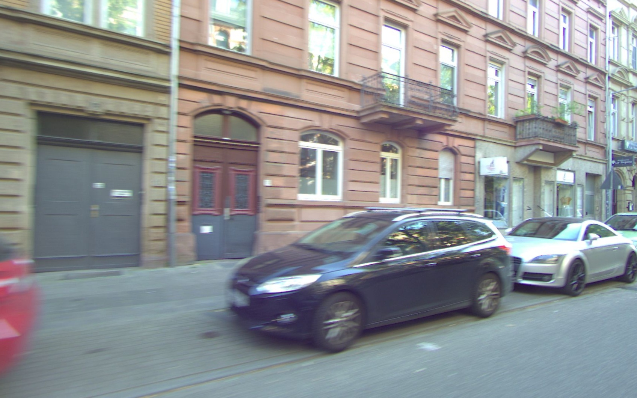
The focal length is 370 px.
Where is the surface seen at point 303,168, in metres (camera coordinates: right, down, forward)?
(-0.53, -1.06, 13.05)

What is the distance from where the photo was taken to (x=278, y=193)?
9722 millimetres

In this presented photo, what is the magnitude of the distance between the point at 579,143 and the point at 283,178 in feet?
55.1

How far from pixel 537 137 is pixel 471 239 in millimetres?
11799

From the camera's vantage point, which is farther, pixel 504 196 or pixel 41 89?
pixel 504 196

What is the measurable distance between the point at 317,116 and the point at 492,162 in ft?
23.4

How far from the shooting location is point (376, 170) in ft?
38.3

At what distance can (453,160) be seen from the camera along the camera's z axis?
45.5ft

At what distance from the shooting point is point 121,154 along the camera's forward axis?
7.87 meters

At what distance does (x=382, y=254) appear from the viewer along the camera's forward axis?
4365mm

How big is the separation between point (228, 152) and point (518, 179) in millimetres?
12679

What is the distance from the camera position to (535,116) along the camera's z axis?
14.9m

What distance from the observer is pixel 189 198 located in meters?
8.74

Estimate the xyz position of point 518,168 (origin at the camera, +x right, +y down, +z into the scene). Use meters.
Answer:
(8.41, -1.24, 15.90)

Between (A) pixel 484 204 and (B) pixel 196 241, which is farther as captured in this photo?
(A) pixel 484 204

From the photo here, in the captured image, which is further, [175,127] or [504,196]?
[504,196]

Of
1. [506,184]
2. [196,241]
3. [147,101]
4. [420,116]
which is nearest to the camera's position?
[147,101]

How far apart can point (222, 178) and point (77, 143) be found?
314 cm

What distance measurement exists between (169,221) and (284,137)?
144 inches

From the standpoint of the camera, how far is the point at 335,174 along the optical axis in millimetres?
11100

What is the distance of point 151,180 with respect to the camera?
7.85 m

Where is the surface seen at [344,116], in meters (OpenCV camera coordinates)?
(0.74, -2.32, 10.93)

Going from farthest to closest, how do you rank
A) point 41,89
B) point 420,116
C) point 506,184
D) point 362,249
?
point 506,184 > point 420,116 > point 41,89 > point 362,249
